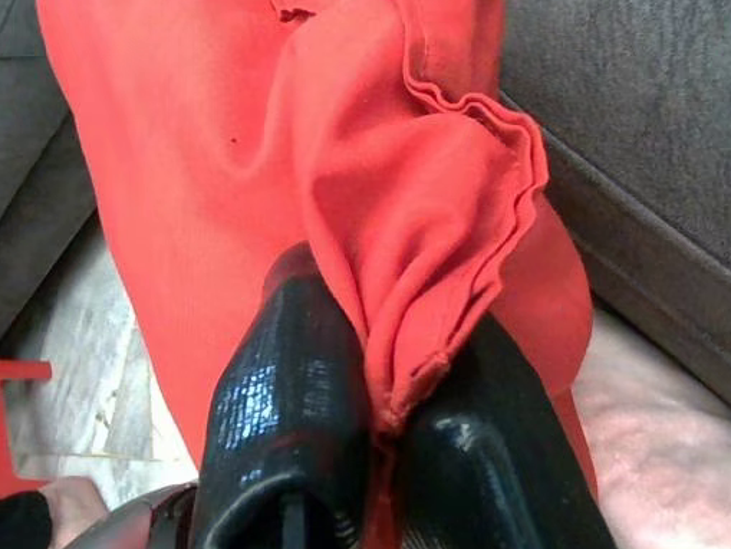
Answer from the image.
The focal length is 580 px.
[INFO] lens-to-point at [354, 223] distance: 72 millimeters
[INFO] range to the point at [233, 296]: 112 millimeters
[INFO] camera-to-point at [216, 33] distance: 132 millimeters
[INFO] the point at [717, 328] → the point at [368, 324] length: 238 millimeters
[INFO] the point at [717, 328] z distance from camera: 252 millimeters
